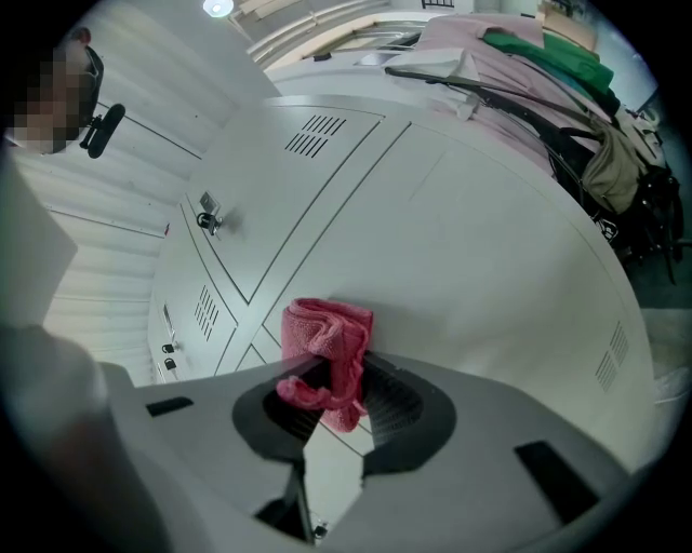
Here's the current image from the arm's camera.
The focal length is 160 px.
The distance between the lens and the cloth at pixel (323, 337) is 0.100 m.
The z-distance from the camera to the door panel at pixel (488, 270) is 0.096 m.
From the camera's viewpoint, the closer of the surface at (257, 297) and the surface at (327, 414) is the surface at (327, 414).
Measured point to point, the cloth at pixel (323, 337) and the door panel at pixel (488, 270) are 0.125 m apart.
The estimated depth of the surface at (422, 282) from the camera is 0.112 m.
